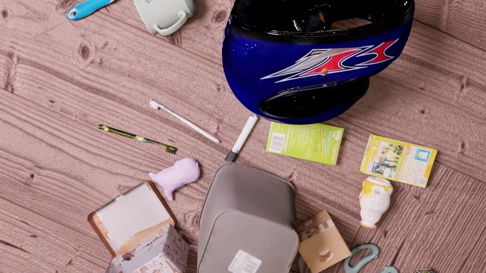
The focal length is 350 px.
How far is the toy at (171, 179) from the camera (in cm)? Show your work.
Opposite edges: (161, 186), (194, 159)
True span ≈ 9.6 cm
Span in pixels = sqrt((194 - 161)^2 + (186 - 159)^2) = 43 px
Depth = focal length * true span / span in pixels = 350 * 9.6 / 43 = 78.1 cm
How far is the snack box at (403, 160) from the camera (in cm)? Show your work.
Opposite edges: (364, 152), (431, 169)
True span ≈ 15.0 cm
Span in pixels = sqrt((431 - 364)^2 + (169 - 152)^2) = 69 px
Depth = focal length * true span / span in pixels = 350 * 15.0 / 69 = 76.1 cm
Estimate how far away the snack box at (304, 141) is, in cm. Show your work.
Opposite edges: (269, 132), (339, 147)
True span ≈ 15.9 cm
Span in pixels = sqrt((339 - 269)^2 + (147 - 132)^2) = 72 px
Depth = focal length * true span / span in pixels = 350 * 15.9 / 72 = 77.3 cm
